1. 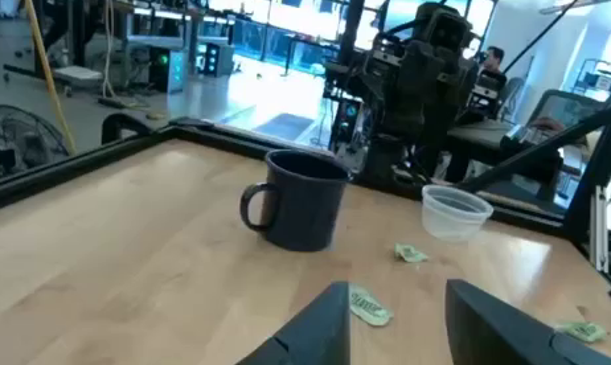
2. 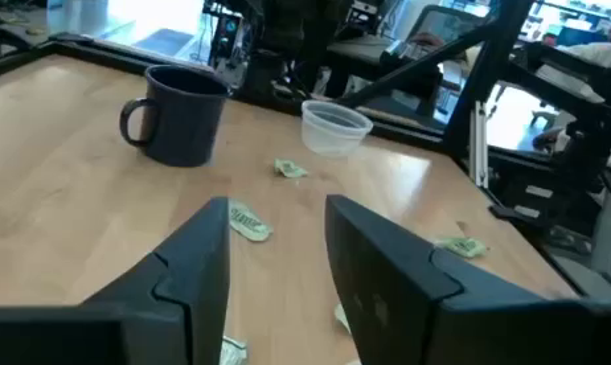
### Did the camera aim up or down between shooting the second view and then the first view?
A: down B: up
B

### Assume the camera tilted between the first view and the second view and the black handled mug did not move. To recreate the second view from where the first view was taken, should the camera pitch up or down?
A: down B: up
A

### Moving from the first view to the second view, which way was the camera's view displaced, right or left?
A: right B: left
A

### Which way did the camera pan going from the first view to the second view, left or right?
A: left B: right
B

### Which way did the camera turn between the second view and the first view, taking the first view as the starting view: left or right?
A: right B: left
A

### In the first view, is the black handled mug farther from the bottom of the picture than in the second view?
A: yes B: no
B

